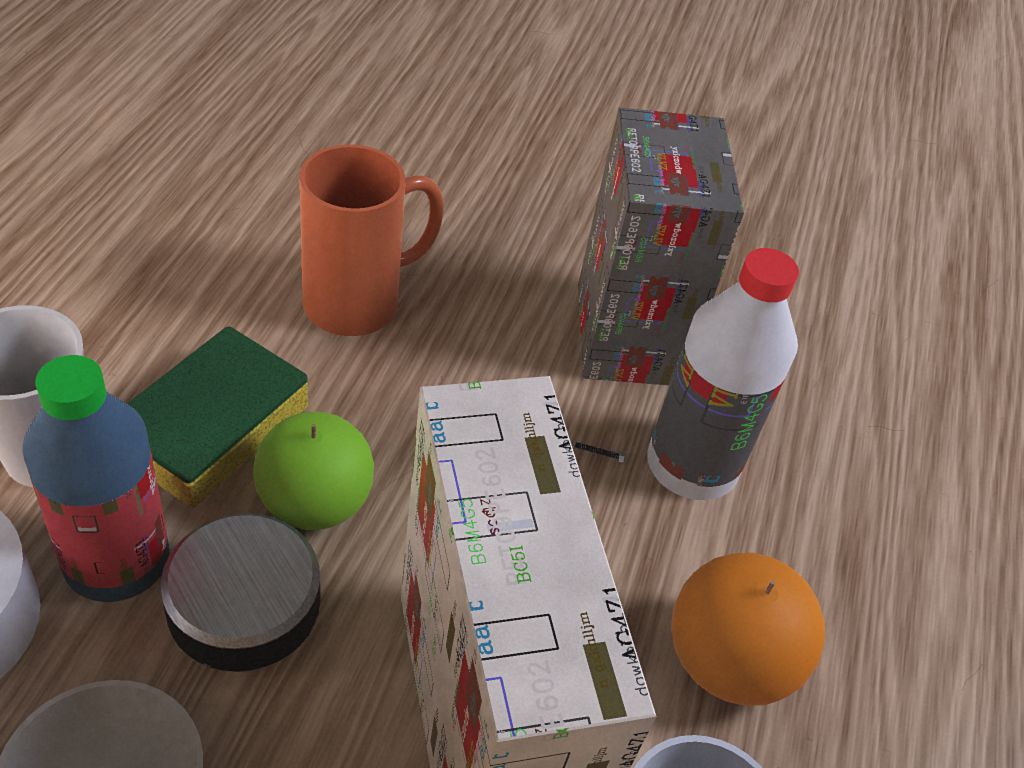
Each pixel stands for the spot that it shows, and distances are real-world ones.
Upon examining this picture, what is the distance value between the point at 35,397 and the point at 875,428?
0.544 metres

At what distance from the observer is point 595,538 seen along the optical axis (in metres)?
0.470

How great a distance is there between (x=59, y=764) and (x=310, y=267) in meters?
0.341

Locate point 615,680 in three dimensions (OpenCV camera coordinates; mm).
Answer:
(39, 113, 428)

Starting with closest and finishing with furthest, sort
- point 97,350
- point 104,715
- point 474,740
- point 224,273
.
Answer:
point 474,740 < point 104,715 < point 97,350 < point 224,273

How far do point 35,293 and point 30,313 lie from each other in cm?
14.6

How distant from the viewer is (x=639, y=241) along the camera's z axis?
69.0 cm

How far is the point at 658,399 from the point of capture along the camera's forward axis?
2.566ft

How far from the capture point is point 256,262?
822 mm

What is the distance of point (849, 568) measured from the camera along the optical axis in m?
0.708

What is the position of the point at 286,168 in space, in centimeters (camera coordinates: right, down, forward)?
(-18.0, -17.2, 89.6)

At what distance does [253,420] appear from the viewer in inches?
27.07

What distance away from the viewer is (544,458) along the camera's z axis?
49.4 cm

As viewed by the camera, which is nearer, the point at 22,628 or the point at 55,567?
the point at 22,628

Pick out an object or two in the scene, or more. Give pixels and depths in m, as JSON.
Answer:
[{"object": "sponge", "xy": [216, 412], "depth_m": 0.688}]

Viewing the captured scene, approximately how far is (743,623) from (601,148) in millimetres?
501

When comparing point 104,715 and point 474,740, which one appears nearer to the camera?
point 474,740

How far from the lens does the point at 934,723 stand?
644mm
